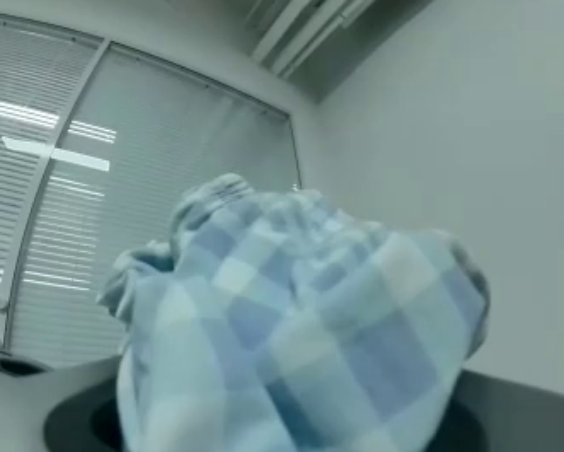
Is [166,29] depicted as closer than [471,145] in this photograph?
No

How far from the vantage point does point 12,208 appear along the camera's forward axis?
50.1cm

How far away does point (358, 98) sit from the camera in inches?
58.54

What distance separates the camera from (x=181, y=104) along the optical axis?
103.8cm

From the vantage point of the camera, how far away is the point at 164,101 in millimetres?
987

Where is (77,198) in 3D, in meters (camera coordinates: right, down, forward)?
(-0.624, -0.083, 0.642)

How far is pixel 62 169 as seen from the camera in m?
0.633

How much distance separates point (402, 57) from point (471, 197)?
885 mm

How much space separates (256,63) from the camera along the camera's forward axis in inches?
60.52

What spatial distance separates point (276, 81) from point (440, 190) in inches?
48.19

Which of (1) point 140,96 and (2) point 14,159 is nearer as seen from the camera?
(2) point 14,159

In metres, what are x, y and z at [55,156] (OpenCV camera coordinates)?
(-0.719, -0.225, 0.623)

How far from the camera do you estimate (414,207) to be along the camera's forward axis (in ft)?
3.635

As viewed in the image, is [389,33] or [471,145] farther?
[389,33]

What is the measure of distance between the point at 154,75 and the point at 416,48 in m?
1.364

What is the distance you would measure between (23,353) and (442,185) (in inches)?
60.27

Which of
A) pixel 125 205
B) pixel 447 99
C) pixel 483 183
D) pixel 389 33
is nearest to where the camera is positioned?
pixel 125 205

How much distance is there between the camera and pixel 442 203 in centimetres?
100.9

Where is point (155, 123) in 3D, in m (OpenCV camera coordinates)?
(-0.504, -0.418, 0.920)

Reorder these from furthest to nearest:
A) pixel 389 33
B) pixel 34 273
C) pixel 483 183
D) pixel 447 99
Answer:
pixel 389 33 > pixel 447 99 > pixel 483 183 > pixel 34 273

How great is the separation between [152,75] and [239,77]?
54.2cm

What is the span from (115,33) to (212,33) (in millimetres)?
658

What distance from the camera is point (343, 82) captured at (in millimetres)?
1616
